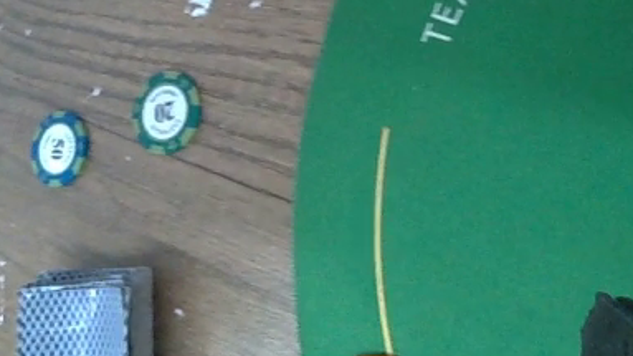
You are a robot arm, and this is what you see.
Would a rightward motion of the gripper carry it away from the green-rimmed chip at [166, 115]? Write 1 for yes and 0 for no.
Answer:
1
The spot occupied by the green-rimmed chip at [166, 115] is where the blue chip at [60, 144] needs to end up; what move in the camera's left/right, up/down and forward/back directions gets it there?
Answer:
6.0 cm right, 1.6 cm up, 3.1 cm back
